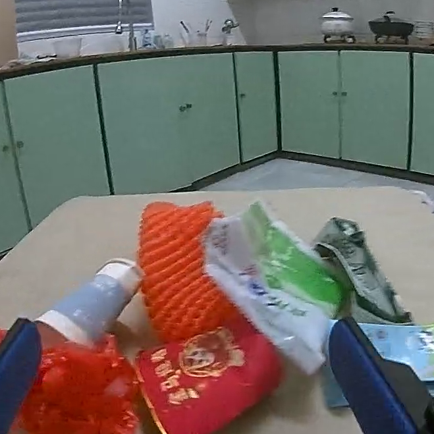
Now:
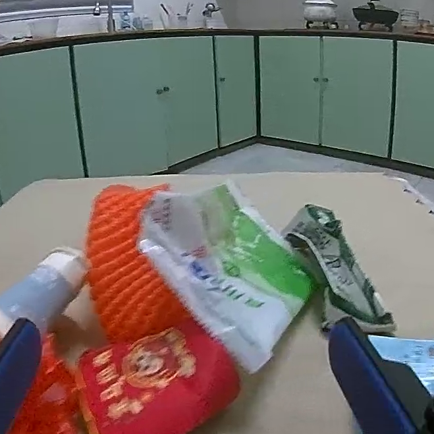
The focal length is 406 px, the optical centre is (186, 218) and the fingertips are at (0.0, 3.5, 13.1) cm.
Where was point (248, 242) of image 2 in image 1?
[282, 254]
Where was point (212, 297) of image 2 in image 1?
[270, 312]
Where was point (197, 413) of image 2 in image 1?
[246, 399]
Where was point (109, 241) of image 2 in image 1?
[159, 252]
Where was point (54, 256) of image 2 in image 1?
[111, 266]
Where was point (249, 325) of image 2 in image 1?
[304, 334]
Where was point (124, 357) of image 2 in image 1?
[179, 353]
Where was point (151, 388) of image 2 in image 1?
[206, 378]
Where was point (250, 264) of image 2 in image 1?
[287, 275]
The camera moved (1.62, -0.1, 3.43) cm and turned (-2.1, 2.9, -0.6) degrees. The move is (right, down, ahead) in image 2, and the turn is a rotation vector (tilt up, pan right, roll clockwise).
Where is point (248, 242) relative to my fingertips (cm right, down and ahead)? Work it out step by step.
Same point in image 1: (282, 254)
Lens distortion: too large to triangulate
Estimated depth ≈ 30.7 cm
Right of the camera = (x - centre x) · depth / focal length = (248 - 186) · 30.7 / 406 = 4.7 cm
Down from the camera = (y - centre y) · depth / focal length = (242 - 218) · 30.7 / 406 = 1.8 cm
Offset = (right, down, depth) - fingertips = (4.7, 1.8, 30.7) - (0.0, 3.5, 13.1) = (4.7, -1.7, 17.6) cm
Between the fingers? no
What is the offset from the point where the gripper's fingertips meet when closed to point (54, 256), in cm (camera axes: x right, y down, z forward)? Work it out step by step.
Same point in image 1: (111, 266)
Lens distortion: too large to triangulate
Estimated depth ≈ 25.7 cm
Right of the camera ≈ -8.7 cm
Down from the camera ≈ 2.5 cm
Offset = (right, down, depth) - fingertips = (-8.7, 2.5, 25.7) - (0.0, 3.5, 13.1) = (-8.7, -1.0, 12.6) cm
Between the fingers? no
